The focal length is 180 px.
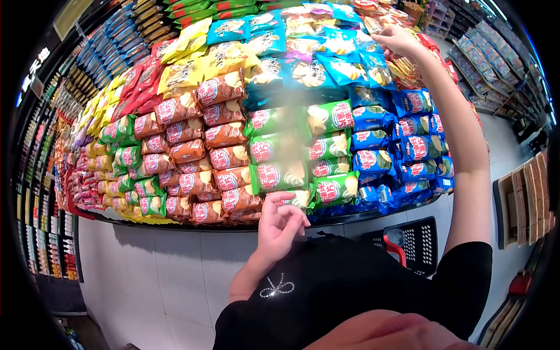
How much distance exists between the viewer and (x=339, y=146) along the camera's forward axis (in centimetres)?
32.5

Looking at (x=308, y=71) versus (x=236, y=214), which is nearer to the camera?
(x=308, y=71)

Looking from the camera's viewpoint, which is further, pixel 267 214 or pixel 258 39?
pixel 258 39

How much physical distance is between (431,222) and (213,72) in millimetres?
1238

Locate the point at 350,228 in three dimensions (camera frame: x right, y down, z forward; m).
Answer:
(0.505, 0.461, 1.319)

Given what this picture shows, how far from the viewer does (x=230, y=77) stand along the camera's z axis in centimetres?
26.8

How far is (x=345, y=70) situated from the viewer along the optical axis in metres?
0.292

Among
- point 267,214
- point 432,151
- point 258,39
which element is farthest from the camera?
point 258,39

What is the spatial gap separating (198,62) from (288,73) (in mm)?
203

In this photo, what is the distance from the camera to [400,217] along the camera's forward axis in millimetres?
1327

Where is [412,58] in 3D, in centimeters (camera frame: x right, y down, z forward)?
(21.2, -18.9, 20.2)

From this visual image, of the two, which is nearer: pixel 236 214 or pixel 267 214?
pixel 267 214

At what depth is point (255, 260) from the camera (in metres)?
0.267

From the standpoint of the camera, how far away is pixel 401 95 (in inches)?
11.59

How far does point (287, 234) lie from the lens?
238 millimetres

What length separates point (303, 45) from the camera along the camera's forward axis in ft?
0.956

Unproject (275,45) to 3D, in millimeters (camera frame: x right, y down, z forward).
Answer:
(-24, -260, 309)

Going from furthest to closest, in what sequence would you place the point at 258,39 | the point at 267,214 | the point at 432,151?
the point at 258,39 → the point at 432,151 → the point at 267,214

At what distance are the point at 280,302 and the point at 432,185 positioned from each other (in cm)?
47.1

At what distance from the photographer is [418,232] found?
3.077 feet

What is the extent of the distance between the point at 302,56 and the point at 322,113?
12.5 cm

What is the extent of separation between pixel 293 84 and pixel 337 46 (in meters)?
0.148

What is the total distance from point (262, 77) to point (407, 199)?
1.646ft
